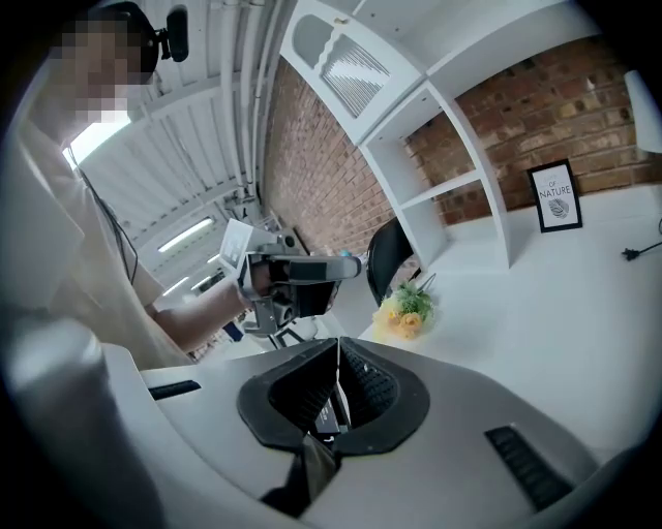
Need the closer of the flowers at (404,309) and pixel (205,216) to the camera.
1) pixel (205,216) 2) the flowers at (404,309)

2) the flowers at (404,309)

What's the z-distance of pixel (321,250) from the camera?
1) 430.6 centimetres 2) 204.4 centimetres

2) 204.4 centimetres

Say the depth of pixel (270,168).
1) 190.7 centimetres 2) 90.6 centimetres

1) 190.7 centimetres

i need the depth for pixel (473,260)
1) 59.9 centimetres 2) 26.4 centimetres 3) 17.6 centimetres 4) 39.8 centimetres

4) 39.8 centimetres

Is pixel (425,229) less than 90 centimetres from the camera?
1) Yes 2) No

1) Yes

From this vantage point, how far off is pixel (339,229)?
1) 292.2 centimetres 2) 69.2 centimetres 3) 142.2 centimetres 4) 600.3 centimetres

3) 142.2 centimetres

